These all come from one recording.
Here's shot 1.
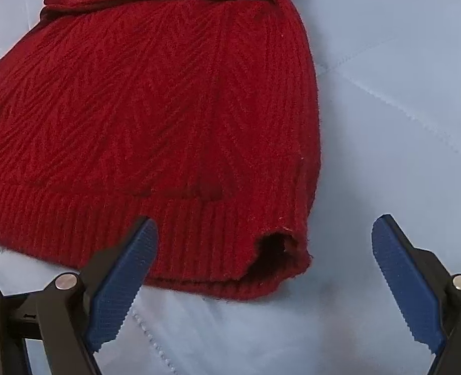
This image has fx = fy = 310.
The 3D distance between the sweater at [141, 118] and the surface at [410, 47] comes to 289 millimetres.
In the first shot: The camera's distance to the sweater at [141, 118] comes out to 229 millimetres.
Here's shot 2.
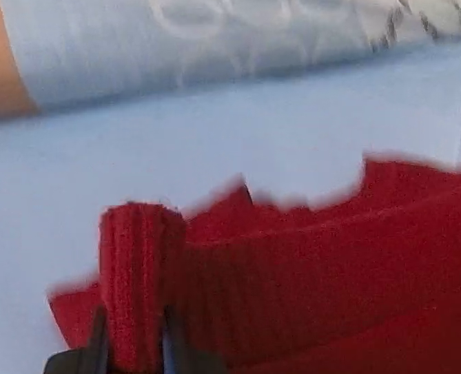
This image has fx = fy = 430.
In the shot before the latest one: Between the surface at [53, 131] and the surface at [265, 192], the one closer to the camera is the surface at [265, 192].
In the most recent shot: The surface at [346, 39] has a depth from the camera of 593 millimetres.
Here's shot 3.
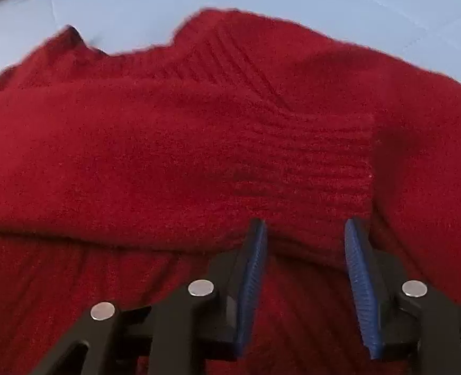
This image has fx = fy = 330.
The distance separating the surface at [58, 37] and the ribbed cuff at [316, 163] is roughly 263 millimetres.
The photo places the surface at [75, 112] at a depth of 179 millimetres.
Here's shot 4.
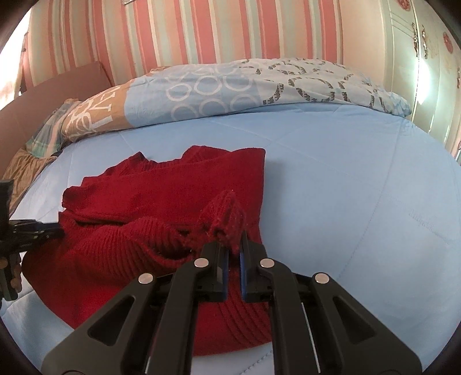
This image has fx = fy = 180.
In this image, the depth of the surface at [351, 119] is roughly 441 millimetres.
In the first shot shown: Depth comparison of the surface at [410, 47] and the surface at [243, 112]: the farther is the surface at [410, 47].
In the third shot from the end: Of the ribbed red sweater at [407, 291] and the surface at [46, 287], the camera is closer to the ribbed red sweater at [407, 291].
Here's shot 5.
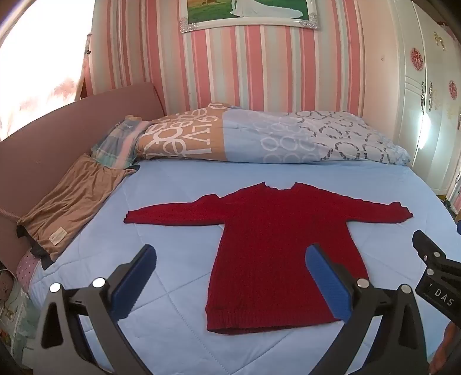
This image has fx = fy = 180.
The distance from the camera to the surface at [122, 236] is 541 millimetres.
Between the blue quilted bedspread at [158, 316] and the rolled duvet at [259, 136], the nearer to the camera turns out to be the blue quilted bedspread.
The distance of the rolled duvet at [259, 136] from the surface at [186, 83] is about 1235 millimetres.
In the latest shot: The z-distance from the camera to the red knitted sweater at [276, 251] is 466 millimetres.
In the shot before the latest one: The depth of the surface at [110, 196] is 258 millimetres.
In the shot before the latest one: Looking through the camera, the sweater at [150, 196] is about 247 millimetres away.
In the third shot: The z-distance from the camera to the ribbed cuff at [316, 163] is 133 millimetres.
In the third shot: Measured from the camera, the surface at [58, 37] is 250 millimetres away.
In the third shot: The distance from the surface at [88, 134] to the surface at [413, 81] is 181 millimetres.
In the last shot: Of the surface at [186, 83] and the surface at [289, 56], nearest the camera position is the surface at [289, 56].
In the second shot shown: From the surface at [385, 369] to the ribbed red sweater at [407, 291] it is 40 millimetres.
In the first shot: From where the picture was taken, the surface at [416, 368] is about 125 millimetres away.
